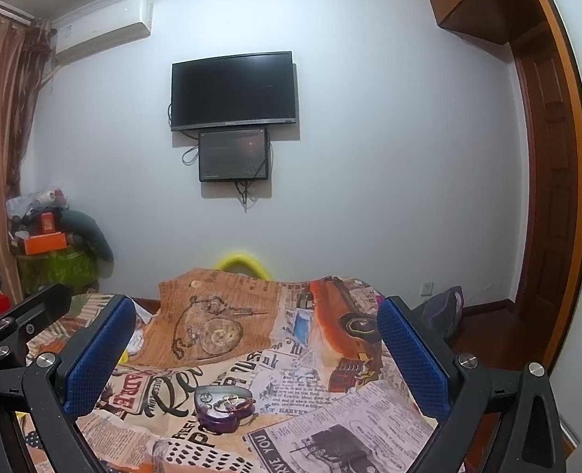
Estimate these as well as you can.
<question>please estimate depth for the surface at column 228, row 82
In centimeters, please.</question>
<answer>143.8</answer>
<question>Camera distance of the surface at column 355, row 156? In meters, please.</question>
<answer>1.592</answer>
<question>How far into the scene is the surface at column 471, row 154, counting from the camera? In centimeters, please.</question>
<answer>158.2</answer>
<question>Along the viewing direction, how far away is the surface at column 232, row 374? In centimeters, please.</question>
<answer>51.4</answer>
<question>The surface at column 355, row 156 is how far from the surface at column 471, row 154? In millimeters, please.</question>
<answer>845</answer>
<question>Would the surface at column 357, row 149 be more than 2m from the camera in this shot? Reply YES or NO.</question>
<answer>NO</answer>
